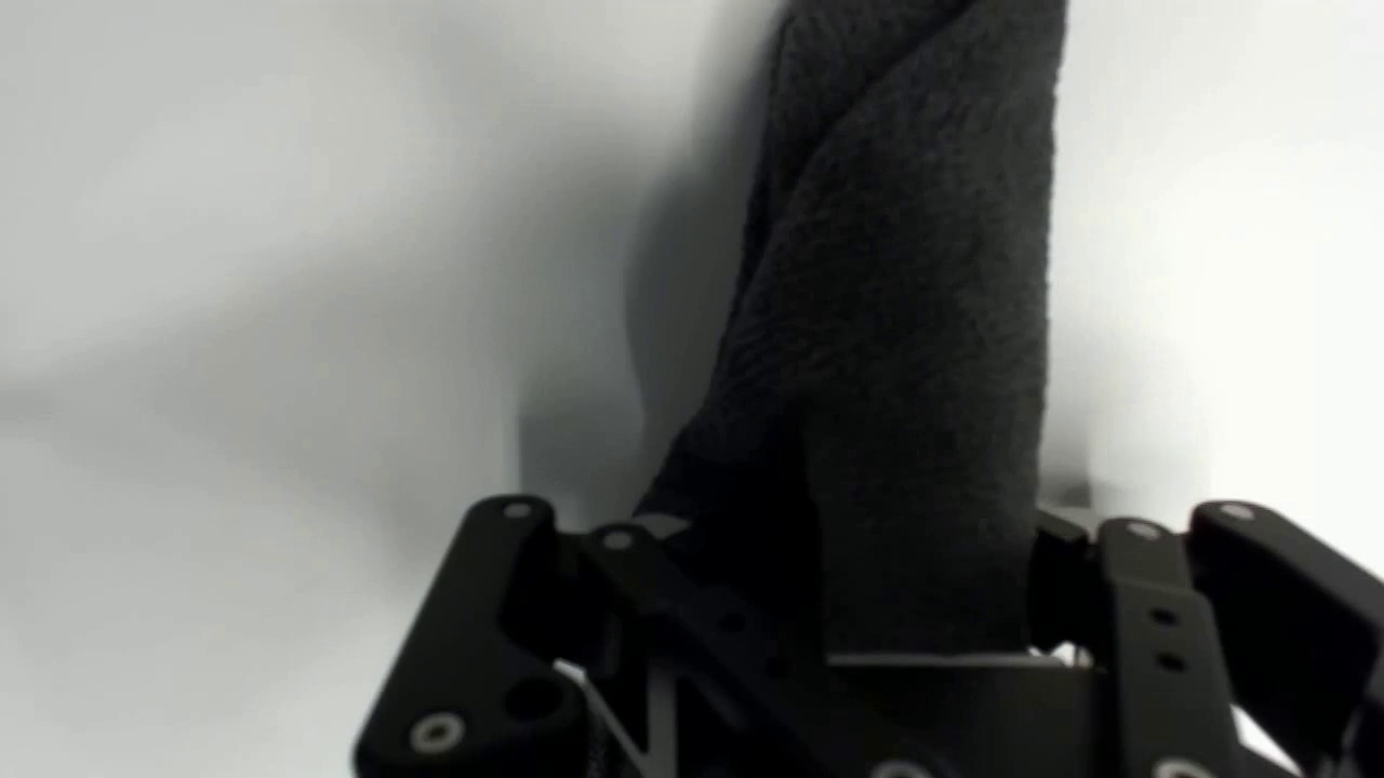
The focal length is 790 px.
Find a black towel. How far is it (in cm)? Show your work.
Position in the image: (848, 477)
Edges: (732, 307), (1046, 333)
Size in pixels = sqrt((1046 - 732)**2 + (333 - 307)**2) = 315 px
Actual size ~ 5.2 cm
Distance = focal length * actual size / size in pixels = 790 * 5.2 / 315 = 13.0 cm
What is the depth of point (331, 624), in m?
0.172
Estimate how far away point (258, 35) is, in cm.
15.3
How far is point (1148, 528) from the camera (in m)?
0.123
